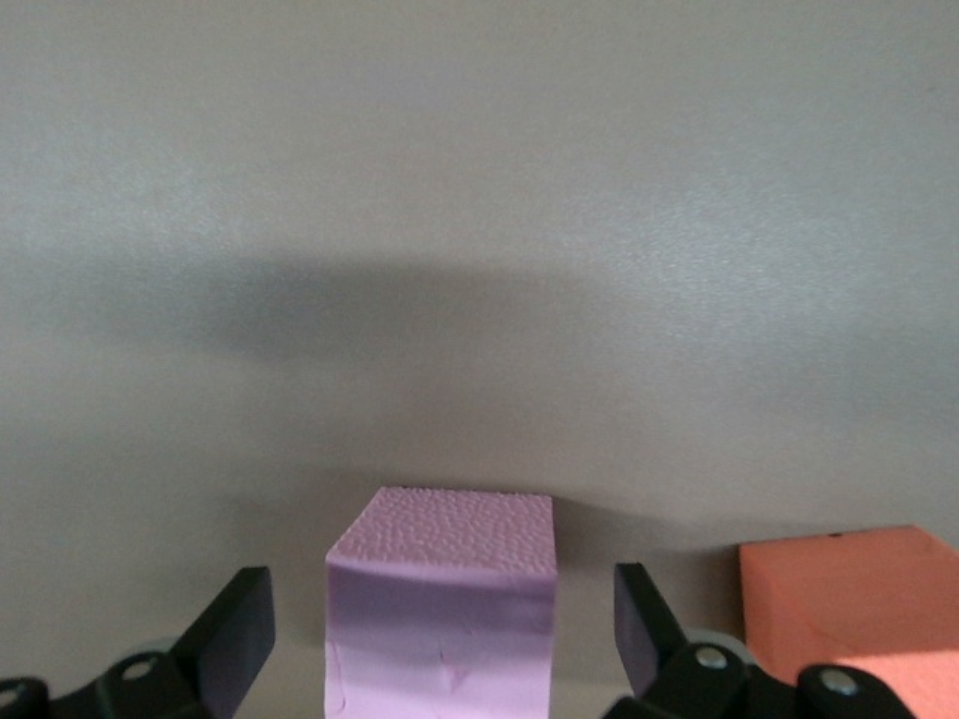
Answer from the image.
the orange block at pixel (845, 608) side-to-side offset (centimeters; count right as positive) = +11.1
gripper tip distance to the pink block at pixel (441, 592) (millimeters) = 18
